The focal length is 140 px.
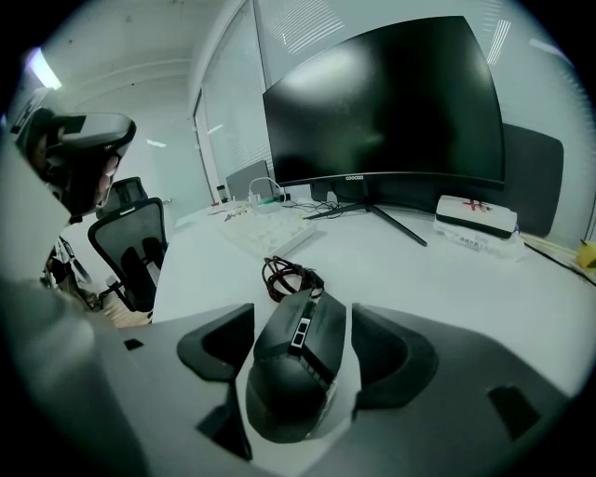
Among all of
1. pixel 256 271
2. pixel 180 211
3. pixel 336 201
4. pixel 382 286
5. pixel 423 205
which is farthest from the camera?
pixel 180 211

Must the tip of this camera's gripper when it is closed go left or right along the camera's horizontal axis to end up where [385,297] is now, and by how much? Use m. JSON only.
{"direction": "right", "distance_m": 0.106}

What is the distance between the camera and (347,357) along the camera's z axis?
0.318 feet

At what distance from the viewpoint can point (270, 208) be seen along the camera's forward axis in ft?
1.96

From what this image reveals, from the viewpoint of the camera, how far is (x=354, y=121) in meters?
0.25

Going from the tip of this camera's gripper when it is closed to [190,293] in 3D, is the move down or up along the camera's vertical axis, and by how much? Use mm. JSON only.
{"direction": "down", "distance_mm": 47}

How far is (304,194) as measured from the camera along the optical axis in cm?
66.0

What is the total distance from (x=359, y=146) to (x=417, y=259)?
0.26 meters

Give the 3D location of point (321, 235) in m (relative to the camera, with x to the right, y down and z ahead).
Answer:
(0.049, -0.005, 0.315)

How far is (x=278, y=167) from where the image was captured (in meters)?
0.47

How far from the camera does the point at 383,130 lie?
0.722 ft

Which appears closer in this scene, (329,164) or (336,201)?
(329,164)

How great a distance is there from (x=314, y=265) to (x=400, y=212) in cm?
29.8

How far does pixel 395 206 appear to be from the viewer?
35.7cm

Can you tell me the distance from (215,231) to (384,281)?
560 millimetres

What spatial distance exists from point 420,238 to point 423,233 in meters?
0.04

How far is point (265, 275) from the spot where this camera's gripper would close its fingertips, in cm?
11.9

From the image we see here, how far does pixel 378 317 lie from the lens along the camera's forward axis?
0.203 ft

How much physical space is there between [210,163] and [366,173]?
6.887 ft

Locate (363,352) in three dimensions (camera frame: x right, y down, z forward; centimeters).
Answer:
(3.8, 7.0, 6.7)

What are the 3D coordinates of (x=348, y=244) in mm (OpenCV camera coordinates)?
(93, 14, 260)

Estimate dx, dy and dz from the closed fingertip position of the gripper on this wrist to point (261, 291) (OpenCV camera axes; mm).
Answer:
(-48, 24, 84)

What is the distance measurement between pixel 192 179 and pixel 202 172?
0.21m

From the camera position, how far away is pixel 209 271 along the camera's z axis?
258 mm

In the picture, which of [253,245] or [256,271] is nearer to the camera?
[256,271]

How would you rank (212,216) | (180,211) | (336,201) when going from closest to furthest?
(336,201) → (212,216) → (180,211)

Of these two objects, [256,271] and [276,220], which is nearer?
[256,271]
